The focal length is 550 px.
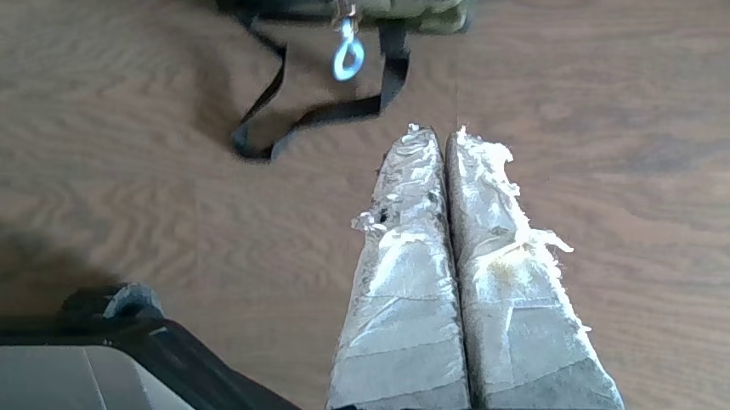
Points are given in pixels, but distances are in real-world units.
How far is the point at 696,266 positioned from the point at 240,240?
51.6cm

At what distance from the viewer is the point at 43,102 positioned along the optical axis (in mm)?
668

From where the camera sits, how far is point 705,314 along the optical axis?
58.7 cm

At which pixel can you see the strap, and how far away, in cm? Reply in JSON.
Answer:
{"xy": [311, 116], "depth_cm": 61.6}

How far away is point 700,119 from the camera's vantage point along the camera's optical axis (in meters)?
0.579

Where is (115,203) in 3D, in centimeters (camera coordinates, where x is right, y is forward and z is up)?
(-29.5, 66.2, 0.3)

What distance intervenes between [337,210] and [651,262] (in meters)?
0.356

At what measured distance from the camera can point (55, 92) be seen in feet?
2.184

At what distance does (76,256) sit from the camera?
67.0 cm

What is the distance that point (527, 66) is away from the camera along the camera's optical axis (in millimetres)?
600

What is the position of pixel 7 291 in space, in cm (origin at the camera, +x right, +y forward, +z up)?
(-43.0, 68.1, -10.4)

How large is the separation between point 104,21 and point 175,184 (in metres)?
0.214

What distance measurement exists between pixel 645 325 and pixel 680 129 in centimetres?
22.2

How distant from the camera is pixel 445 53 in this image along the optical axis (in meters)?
0.610

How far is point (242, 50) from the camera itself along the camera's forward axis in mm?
637
